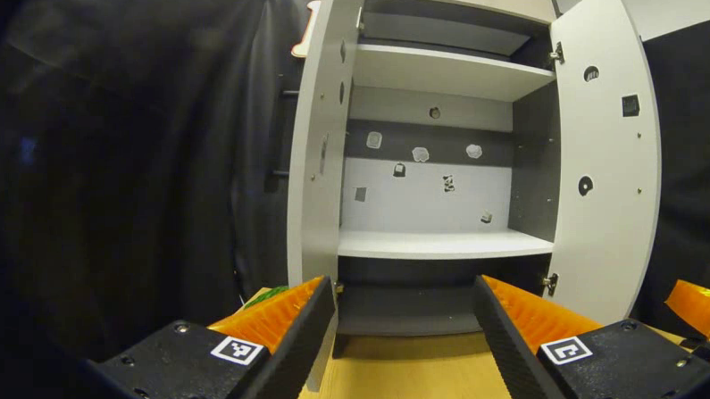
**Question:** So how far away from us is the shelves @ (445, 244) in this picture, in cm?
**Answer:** The depth is 59.9cm.

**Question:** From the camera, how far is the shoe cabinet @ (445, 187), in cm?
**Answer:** Somewhere near 79.1cm.

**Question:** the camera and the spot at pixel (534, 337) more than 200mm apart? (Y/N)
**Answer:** N

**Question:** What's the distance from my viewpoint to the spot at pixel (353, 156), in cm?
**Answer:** Close to 79.2cm.

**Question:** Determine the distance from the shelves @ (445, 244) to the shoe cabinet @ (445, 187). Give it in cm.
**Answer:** That's roughly 25.2cm.

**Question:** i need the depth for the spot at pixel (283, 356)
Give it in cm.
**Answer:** The camera is 8.6cm from the spot at pixel (283, 356).

